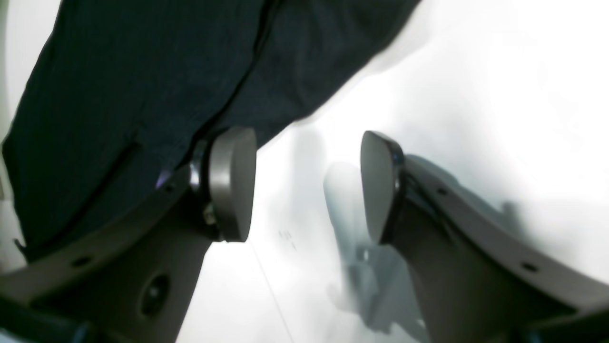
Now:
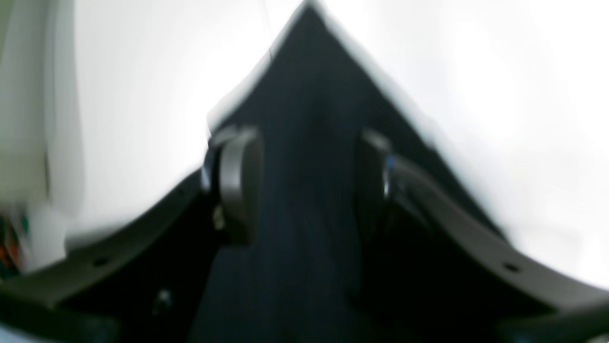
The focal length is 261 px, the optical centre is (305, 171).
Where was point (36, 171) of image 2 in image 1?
out of view
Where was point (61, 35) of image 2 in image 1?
out of view
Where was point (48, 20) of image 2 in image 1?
out of view
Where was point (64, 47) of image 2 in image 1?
out of view
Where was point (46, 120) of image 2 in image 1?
out of view
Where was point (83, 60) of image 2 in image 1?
out of view
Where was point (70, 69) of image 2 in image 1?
out of view
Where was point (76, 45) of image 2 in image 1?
out of view
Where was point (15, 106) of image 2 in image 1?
out of view
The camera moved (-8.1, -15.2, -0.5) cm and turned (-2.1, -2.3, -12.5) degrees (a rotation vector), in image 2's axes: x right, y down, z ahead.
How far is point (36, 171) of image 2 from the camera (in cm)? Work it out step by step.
In image 1: out of view, so can't triangulate
Estimated depth ≈ 55.9 cm
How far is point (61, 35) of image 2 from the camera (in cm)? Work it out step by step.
In image 1: out of view, so can't triangulate
Estimated depth ≈ 56.0 cm
